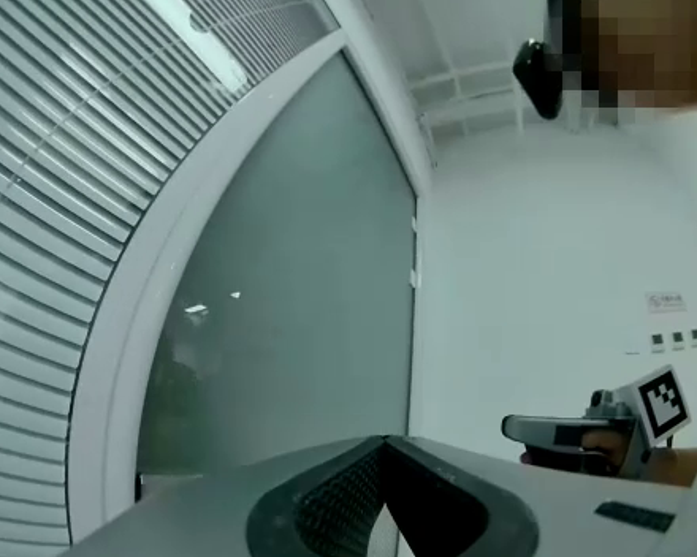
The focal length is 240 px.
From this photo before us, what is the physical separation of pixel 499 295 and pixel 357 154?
2.993ft

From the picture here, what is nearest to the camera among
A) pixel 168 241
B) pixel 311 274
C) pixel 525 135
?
pixel 168 241

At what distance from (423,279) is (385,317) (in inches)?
17.26

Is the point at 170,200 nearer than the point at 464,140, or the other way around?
the point at 170,200

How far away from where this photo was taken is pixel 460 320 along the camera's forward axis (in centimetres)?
108.6

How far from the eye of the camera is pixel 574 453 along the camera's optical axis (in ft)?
0.399

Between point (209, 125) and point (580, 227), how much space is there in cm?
163.1

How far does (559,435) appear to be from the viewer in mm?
134

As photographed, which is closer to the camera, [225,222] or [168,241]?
[168,241]

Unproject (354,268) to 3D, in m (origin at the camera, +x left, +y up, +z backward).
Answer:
(-0.015, 0.029, -0.663)

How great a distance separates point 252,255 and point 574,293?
132.0cm

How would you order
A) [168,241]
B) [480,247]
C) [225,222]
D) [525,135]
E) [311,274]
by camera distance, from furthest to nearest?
[525,135]
[480,247]
[311,274]
[225,222]
[168,241]

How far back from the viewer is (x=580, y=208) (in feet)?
3.448

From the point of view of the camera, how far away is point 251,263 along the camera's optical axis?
1.255 feet

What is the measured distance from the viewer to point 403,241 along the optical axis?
1.056m

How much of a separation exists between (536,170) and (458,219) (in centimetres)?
71.8

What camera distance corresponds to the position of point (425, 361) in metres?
0.951

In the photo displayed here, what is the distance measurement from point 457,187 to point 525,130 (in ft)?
3.078

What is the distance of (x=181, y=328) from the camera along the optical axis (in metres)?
0.267

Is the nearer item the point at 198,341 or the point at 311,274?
the point at 198,341

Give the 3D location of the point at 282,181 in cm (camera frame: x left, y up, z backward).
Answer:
(13.1, 19.6, -47.4)

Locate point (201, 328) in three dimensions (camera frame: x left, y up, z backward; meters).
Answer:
(0.195, -0.059, -0.291)

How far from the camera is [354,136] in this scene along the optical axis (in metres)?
0.789
